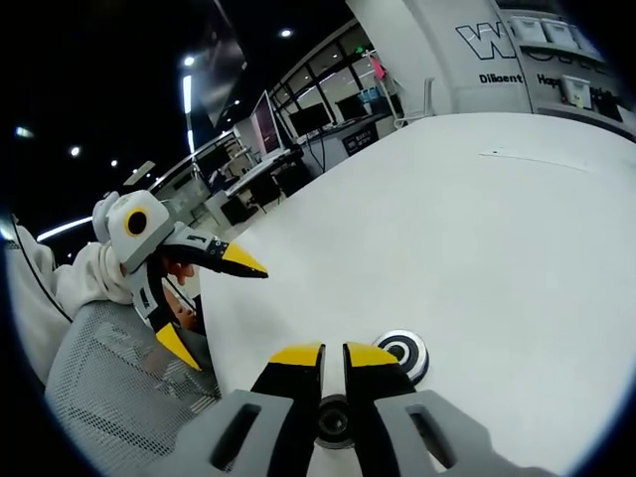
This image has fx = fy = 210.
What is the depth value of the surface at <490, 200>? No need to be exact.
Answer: ~22 cm.
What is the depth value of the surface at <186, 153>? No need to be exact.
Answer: ~397 cm.
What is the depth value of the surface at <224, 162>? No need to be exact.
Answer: ~326 cm.
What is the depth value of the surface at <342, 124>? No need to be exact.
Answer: ~241 cm.
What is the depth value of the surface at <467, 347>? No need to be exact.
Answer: ~11 cm.
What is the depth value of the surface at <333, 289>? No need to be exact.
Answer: ~23 cm.
